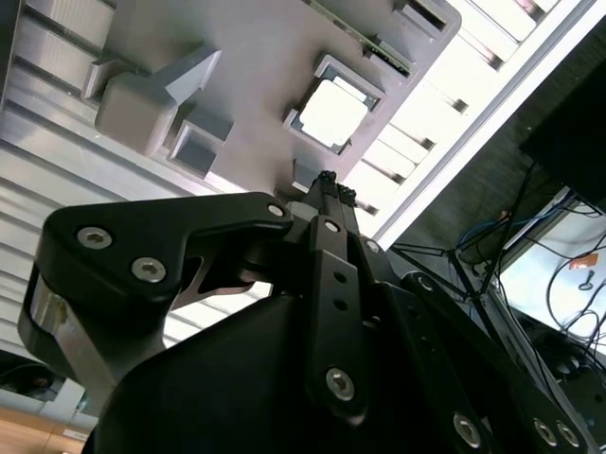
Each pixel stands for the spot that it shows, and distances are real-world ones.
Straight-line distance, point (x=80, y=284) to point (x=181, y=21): twenty-six centimetres.
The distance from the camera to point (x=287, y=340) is eight centimetres.
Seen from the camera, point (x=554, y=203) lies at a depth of one hundred two centimetres.
